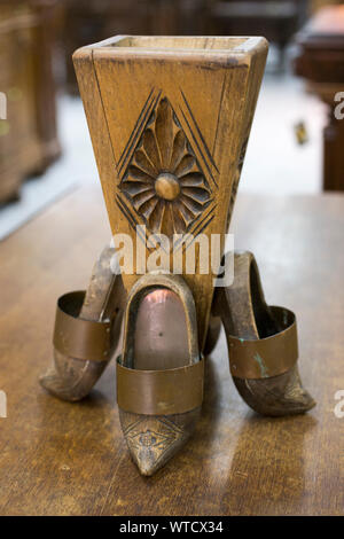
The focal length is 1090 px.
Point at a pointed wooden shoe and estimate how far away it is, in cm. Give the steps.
Position in the image: (158, 370)
Opposite edges: (151, 474), (163, 274)
Span in pixels = √((163 − 151)² + (474 − 274)²) = 200 px
Physical span ≈ 14.7 cm
Depth = focal length × physical span / span in pixels = 1090 × 14.7 / 200 = 80.1 cm
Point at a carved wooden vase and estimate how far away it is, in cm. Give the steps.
Position in the image: (170, 135)
Opposite edges: (167, 37), (202, 346)
Span in pixels = √((202 − 167)² + (346 − 37)²) = 311 px
Physical span ≈ 22.2 cm
Depth = focal length × physical span / span in pixels = 1090 × 22.2 / 311 = 77.8 cm
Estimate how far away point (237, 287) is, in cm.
83.7
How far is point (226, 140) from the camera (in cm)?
77.2
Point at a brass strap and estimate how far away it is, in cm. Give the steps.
Position in the image: (159, 389)
Opposite edges: (117, 392), (202, 387)
Span in pixels = √((202 − 117)² + (392 − 387)²) = 85 px
Physical span ≈ 6.2 cm
Depth = focal length × physical span / span in pixels = 1090 × 6.2 / 85 = 79.5 cm
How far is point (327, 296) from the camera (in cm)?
107.1
